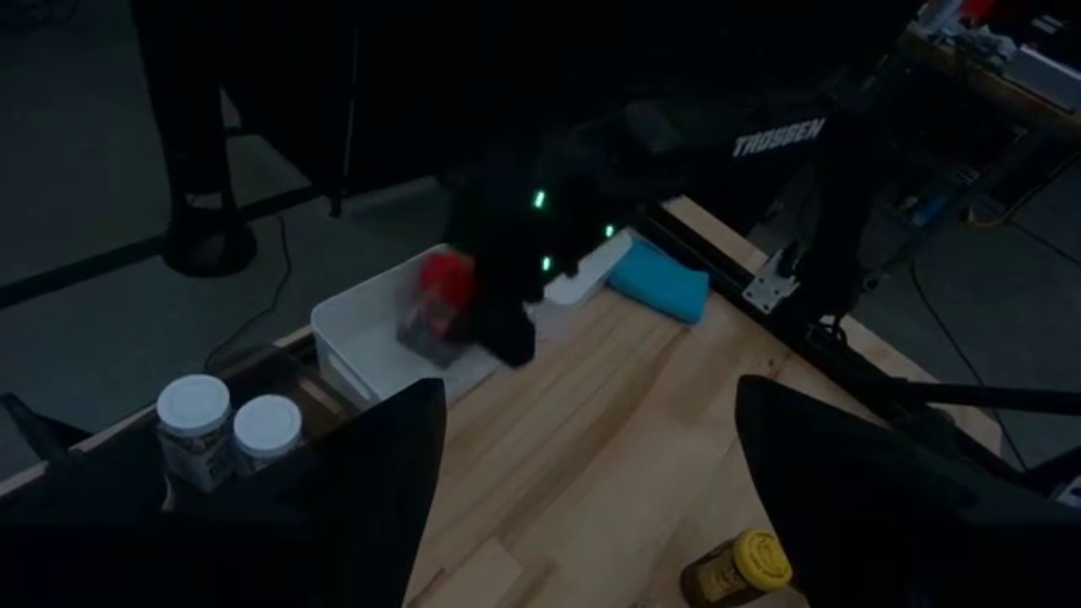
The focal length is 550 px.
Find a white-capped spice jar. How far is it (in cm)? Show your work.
Position in the image: (193, 399)
Edge pixels: (159, 435), (226, 431)
Apparent size = sqrt((226 - 159)**2 + (435 - 431)**2) = 67 px
True size ~ 4.6 cm
Depth = focal length * true size / apparent size = 550 * 4.6 / 67 = 37.8 cm
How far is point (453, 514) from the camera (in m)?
0.509
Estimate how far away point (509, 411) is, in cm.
60.1
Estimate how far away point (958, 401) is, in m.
0.726
